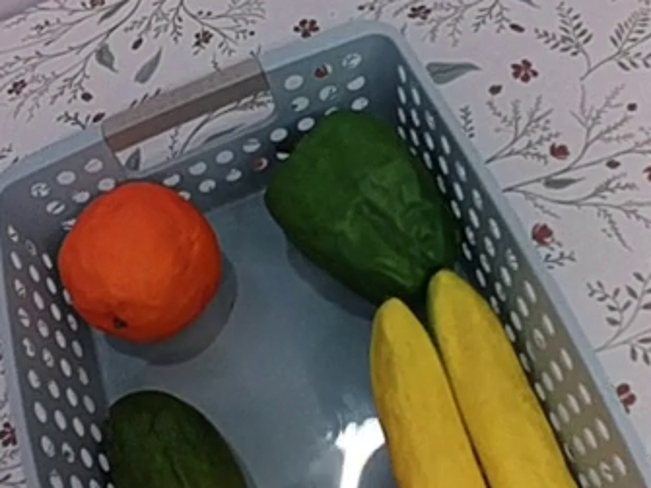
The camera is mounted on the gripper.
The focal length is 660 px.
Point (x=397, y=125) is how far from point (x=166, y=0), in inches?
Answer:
9
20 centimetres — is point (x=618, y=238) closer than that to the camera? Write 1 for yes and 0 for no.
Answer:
0
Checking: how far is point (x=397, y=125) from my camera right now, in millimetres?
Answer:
331
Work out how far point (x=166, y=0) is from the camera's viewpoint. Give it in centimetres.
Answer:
45
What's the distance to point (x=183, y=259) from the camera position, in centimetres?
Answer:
29
